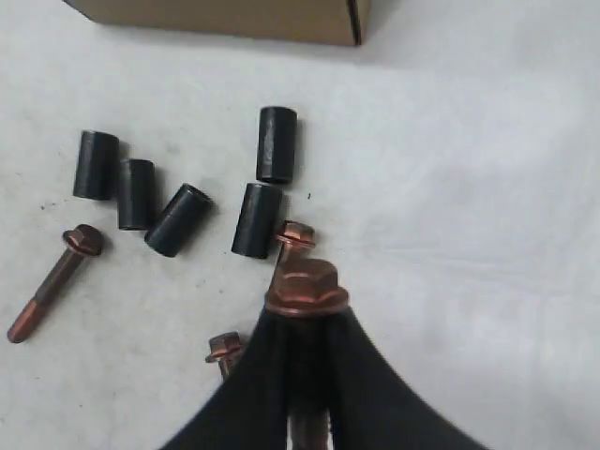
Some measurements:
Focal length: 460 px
So how much further back is the point at 238,108 than the copper bolt @ 307,286, then? Report lengths in centimetres. Reply in plain English.
=> Roughly 12.9 centimeters.
i need the depth for the point at 130,86
Report lengths in centimetres. Reply in plain English.
=> 23.9 centimeters, roughly.
am i right that the point at 202,71 is further from camera than the point at 564,68
=> Yes.
What is the Euclidean distance between the copper bolt @ 307,286 and the point at 202,71? Report lengths in centimetres. Reply in plain English.
=> They're about 16.6 centimeters apart.
Give me the depth of the point at 241,86. Report lengths in centimetres. Reply in plain English.
=> The point at 241,86 sits about 22.9 centimeters away.
